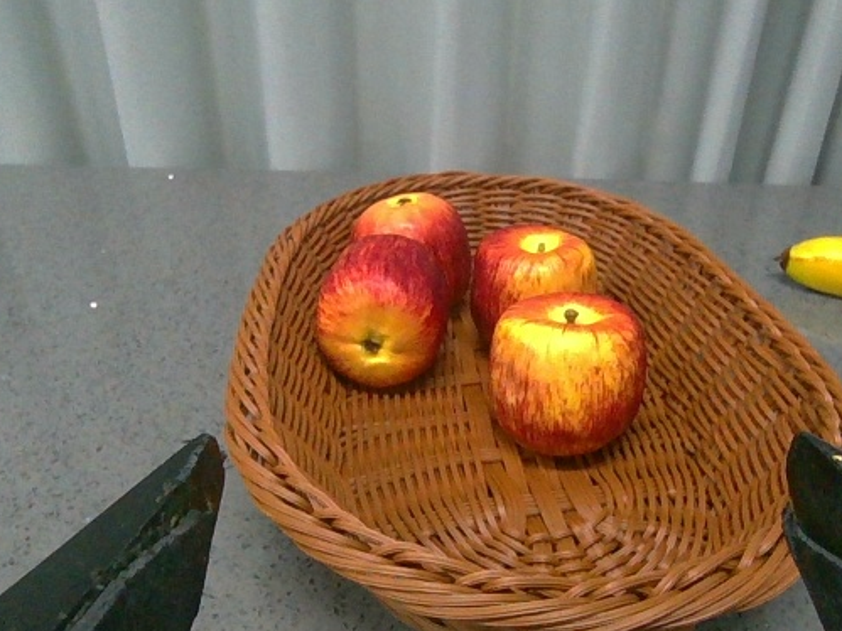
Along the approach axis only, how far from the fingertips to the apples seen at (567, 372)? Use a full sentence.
Moving straight along its axis, the tool tip reaches the level of the apples seen at (567, 372) after 13.5 cm.
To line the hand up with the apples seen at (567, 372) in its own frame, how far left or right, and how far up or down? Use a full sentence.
The in-plane displacement from the gripper axis to the apples seen at (567, 372) amounts to 4.3 cm to the right and 8.4 cm down.
